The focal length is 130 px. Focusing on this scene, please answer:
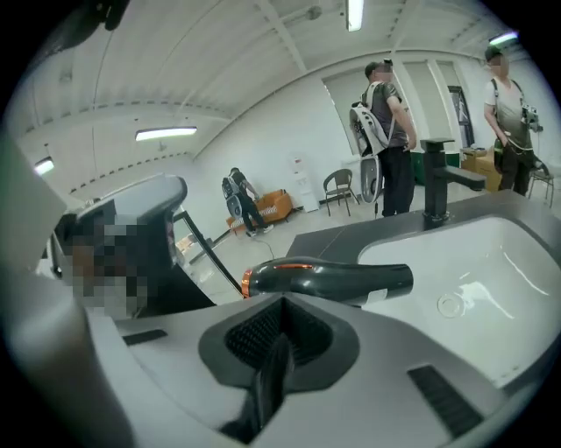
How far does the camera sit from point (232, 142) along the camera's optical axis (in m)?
2.982

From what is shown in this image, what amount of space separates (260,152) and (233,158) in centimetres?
83.4

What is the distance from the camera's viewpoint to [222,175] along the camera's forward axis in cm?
355.7

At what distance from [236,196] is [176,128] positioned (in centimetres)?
175.5

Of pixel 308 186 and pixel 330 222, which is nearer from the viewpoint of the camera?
pixel 330 222

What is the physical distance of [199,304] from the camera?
51.1cm

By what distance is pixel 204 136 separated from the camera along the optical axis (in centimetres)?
297.6

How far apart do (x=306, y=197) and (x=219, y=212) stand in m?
2.963

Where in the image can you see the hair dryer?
(329, 279)

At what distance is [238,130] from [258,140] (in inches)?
24.08

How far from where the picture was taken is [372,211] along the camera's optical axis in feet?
6.259

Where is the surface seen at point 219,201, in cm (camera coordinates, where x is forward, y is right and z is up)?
(408.5, -207.1, 81.5)

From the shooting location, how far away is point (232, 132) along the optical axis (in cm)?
285.4

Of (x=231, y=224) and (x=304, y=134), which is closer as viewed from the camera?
(x=304, y=134)

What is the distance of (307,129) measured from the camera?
238.3cm

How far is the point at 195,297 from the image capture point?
51.0 cm

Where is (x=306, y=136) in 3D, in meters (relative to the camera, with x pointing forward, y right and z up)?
(2.461, 0.504, 1.914)
